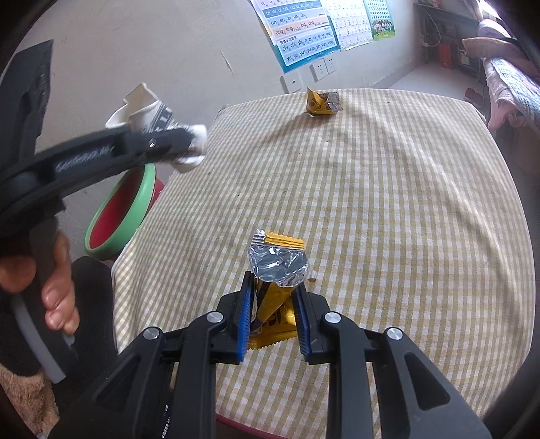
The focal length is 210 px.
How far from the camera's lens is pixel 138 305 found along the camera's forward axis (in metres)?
0.213

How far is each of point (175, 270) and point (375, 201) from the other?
9.08 inches

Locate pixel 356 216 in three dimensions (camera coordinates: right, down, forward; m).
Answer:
(0.079, -0.010, 0.178)

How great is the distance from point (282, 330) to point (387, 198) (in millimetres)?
152

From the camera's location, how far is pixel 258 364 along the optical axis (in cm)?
14.0

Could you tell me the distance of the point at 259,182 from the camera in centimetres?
24.9

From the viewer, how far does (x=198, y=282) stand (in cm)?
20.2

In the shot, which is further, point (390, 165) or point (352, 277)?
point (390, 165)

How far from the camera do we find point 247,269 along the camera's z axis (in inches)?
7.58

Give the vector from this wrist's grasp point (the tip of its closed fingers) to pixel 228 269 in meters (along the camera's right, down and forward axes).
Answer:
(-0.042, 0.005, 0.069)

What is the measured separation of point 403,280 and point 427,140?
18.6cm

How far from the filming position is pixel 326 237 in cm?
17.9

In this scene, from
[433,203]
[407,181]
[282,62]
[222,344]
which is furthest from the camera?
[282,62]

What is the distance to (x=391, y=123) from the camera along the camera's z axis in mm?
226

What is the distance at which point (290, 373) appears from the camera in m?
0.129

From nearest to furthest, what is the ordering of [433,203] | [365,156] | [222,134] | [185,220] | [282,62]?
1. [433,203]
2. [365,156]
3. [185,220]
4. [222,134]
5. [282,62]

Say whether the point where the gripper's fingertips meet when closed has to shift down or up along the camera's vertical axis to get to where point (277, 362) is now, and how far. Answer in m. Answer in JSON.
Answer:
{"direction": "down", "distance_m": 0.068}

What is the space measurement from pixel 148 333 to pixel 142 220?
0.312 metres

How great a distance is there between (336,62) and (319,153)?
2.926ft

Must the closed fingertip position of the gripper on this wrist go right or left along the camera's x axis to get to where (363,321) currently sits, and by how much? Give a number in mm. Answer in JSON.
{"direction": "right", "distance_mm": 68}

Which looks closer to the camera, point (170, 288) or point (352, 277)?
point (352, 277)

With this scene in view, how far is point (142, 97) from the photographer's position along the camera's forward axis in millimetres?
112

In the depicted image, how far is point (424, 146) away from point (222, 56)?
62.8 centimetres

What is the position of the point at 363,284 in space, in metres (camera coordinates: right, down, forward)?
(0.073, 0.044, 0.146)

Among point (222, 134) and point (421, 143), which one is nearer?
point (421, 143)

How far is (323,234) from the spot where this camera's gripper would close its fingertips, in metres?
0.076

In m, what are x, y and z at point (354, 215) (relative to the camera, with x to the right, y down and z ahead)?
(0.078, -0.011, 0.179)
